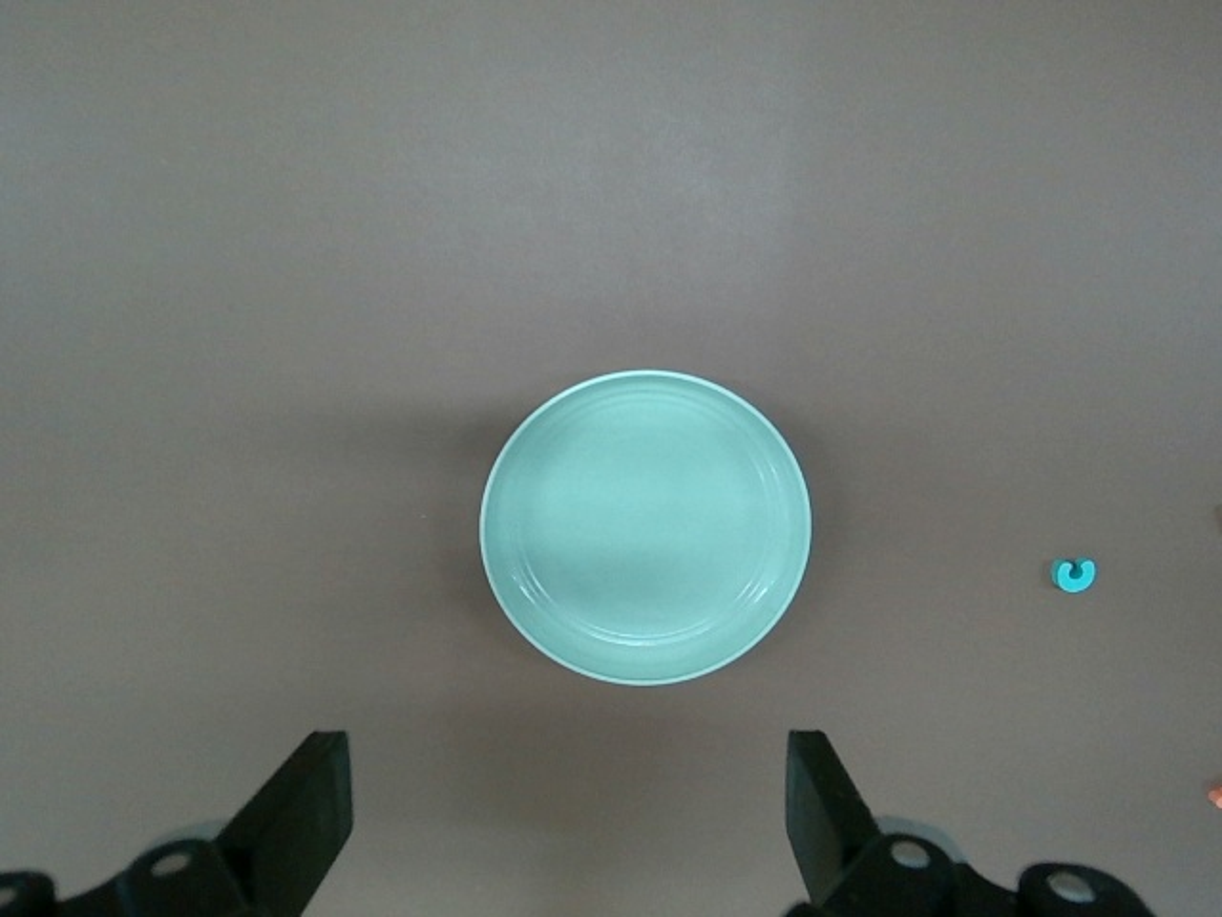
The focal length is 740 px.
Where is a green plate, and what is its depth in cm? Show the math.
Position in the image: (646, 514)
Edge pixels: (482, 527), (810, 527)
Size in the image = 810 − 482 = 328 px
Actual size ≈ 19.8 cm
Distance = focal length × actual size / size in the image = 740 × 19.8 / 328 = 44.7 cm
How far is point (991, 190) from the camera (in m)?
0.43
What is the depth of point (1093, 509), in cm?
47.0
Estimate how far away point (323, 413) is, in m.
0.45
